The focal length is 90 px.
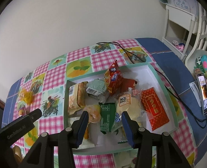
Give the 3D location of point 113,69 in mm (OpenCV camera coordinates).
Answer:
(25, -36, 215)

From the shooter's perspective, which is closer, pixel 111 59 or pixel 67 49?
pixel 111 59

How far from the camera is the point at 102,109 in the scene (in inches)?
8.06

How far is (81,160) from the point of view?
153 millimetres

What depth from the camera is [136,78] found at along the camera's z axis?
0.885 ft

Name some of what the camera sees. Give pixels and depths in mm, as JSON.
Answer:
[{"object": "green-rimmed box", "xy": [164, 88], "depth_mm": 207}, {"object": "red packet", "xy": [154, 106], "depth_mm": 197}, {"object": "green wrapper", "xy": [107, 116], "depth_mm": 193}, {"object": "red bag", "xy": [114, 79], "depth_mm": 196}]

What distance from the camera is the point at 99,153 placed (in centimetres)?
14.0

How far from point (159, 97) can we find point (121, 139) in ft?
0.534

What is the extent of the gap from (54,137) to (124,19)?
1.723ft

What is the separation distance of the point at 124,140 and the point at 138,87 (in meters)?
0.158

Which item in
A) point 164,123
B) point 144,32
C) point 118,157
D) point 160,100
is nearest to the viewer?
point 118,157

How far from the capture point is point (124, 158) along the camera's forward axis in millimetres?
144

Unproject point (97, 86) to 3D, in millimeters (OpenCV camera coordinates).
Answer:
(-17, 6, 243)

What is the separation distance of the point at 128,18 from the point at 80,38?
0.288 m

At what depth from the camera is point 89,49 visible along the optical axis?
0.408 m

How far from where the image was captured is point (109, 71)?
219 mm

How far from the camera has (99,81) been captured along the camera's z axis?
0.252 meters

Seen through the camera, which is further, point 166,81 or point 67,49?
point 67,49
